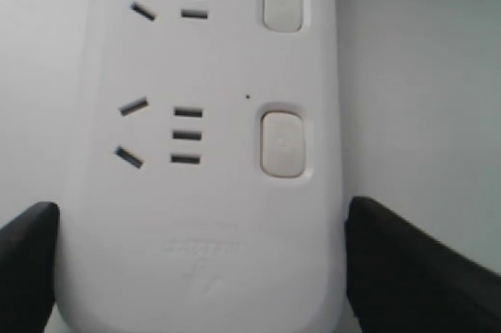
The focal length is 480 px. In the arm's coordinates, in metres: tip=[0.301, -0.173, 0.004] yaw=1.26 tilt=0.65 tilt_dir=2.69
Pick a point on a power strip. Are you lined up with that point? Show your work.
Power strip: pixel (201, 244)
Spot straight below the gripper: (204, 253)
Offset right in the image ≈ -0.003 m
Offset up in the image ≈ 0.001 m
Image right, in the arm's axes = (cos(yaw), sin(yaw)) = (cos(1.26), sin(1.26)) = (0.306, 0.952)
Image up, in the arm's axes = (-sin(yaw), cos(yaw)) = (-0.952, 0.306)
Move = offset right × image right + offset up × image up = -0.003 × (0.306, 0.952) + 0.001 × (-0.952, 0.306) = (-0.002, -0.003) m
Goal = tip + move = (0.301, -0.173) + (-0.002, -0.003) = (0.299, -0.176) m
Length of the move = √((-0.002)² + (-0.003)²) = 0.004 m
Lined up (within 0.02 m)? 0.004 < 0.02, so yes
